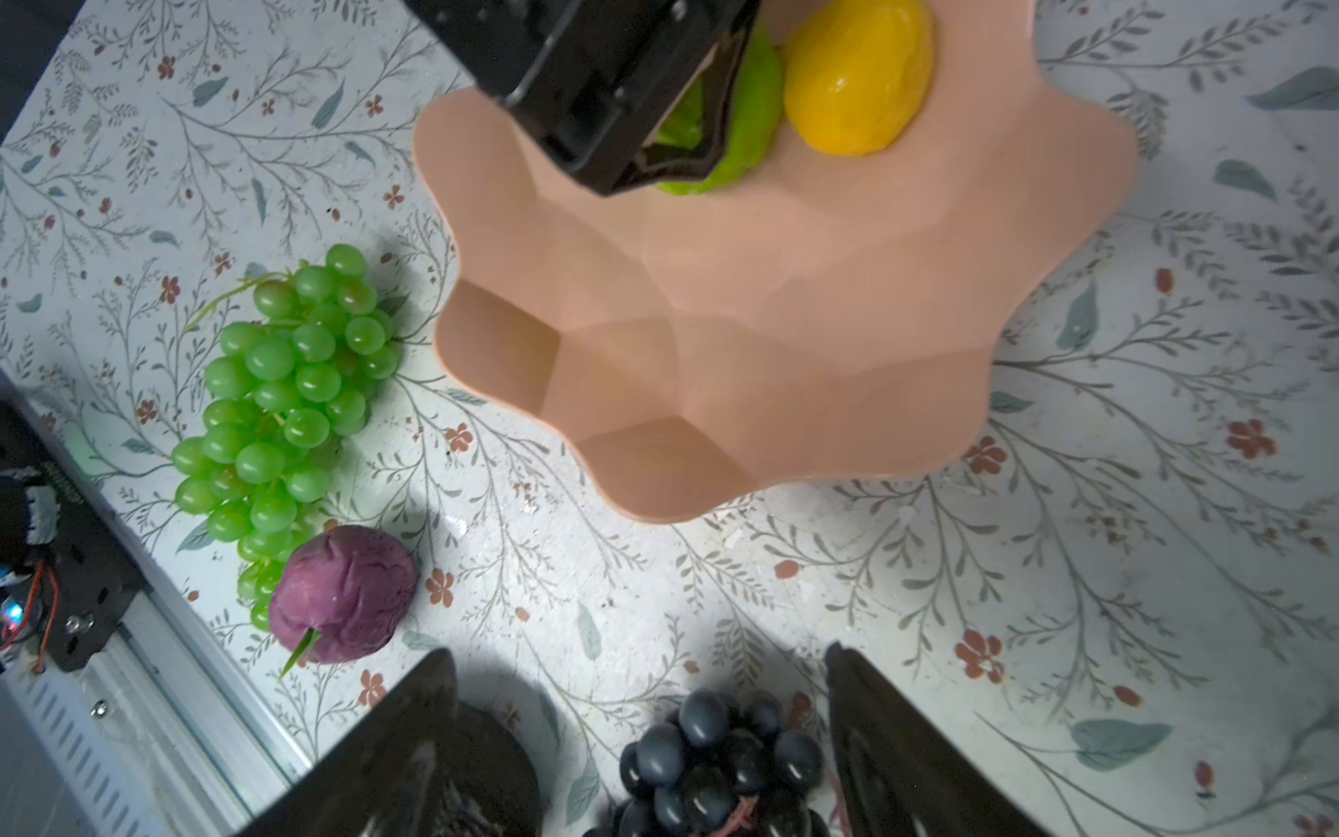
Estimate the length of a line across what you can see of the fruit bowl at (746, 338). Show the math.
True size ≈ 23.4 cm
Edges: (436, 331), (1123, 199)
Size in the image = sqrt((1123 - 436)^2 + (331 - 199)^2) = 700 px
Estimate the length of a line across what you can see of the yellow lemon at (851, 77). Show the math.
True size ≈ 5.3 cm
Edges: (785, 77), (930, 77)
Size in the image = 930 - 785 = 145 px
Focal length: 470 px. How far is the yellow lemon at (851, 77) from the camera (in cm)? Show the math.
Distance = focal length * true size / size in the image = 470 * 5.3 / 145 = 17.2 cm
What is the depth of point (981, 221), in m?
0.17
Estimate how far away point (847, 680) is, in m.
0.09
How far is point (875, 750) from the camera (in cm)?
7.7
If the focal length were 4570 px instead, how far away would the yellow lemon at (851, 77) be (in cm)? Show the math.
Distance = focal length * true size / size in the image = 4570 * 5.3 / 145 = 167.0 cm
